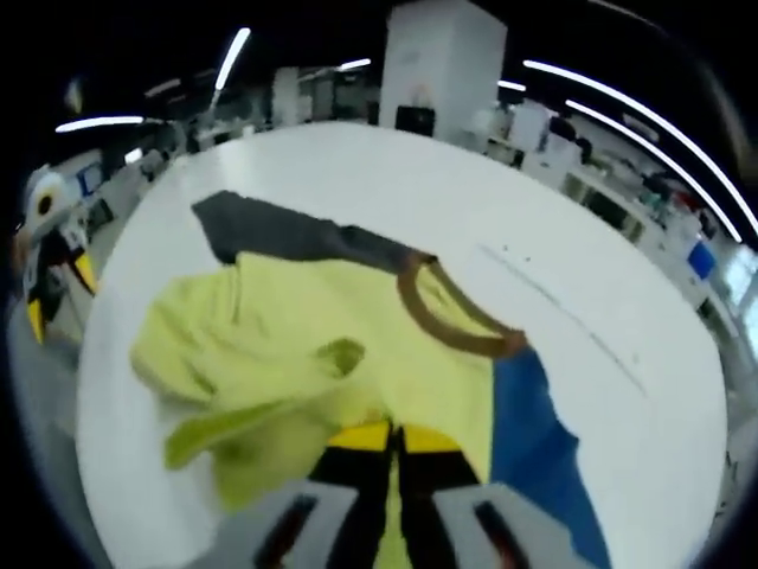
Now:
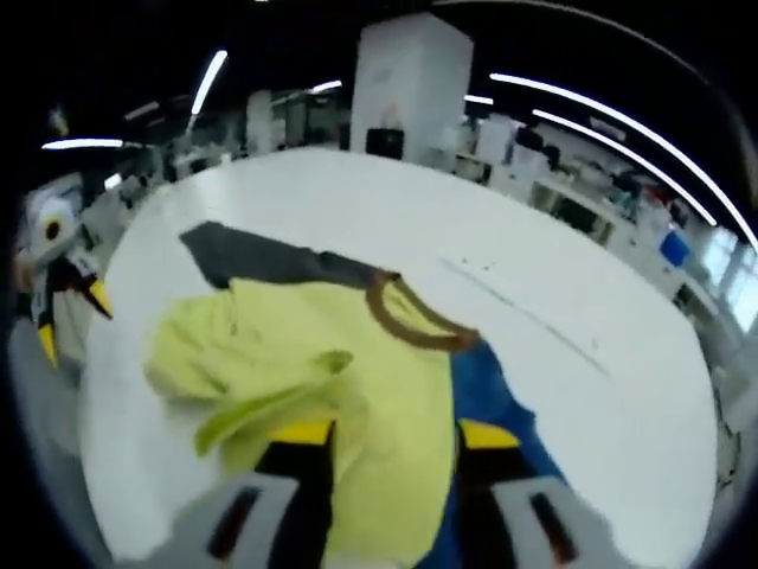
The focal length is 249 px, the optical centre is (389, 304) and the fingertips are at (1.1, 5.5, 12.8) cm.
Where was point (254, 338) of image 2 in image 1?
[256, 327]
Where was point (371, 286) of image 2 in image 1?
[403, 270]
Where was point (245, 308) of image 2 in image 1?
[250, 290]
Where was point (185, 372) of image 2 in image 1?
[171, 366]
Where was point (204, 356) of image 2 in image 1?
[193, 347]
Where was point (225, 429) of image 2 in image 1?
[201, 441]
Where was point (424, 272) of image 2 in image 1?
[462, 257]
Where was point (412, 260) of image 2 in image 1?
[449, 242]
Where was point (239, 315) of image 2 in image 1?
[243, 298]
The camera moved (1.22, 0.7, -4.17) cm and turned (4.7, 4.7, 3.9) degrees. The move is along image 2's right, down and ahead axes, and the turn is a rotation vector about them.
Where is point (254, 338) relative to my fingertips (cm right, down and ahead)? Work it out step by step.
Same point in image 1: (256, 327)
Lens distortion: too large to triangulate
Depth by eye ~ 19.9 cm
Right of the camera ~ -12.3 cm
Down from the camera ~ 3.0 cm
Offset = (right, down, depth) - fingertips = (-12.3, 3.0, 19.9) - (1.1, 5.5, 12.8) = (-13.4, -2.5, 7.1) cm
Would the fingertips close on that exact spot? no
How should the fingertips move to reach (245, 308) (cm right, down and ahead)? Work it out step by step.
Same point in image 1: (250, 290)
Lens distortion: too large to triangulate
Depth by eye ~ 22.6 cm
Right of the camera ~ -14.9 cm
Down from the camera ~ 0.4 cm
Offset = (right, down, depth) - fingertips = (-14.9, 0.4, 22.6) - (1.1, 5.5, 12.8) = (-16.0, -5.1, 9.8) cm
Would the fingertips close on that exact spot? no
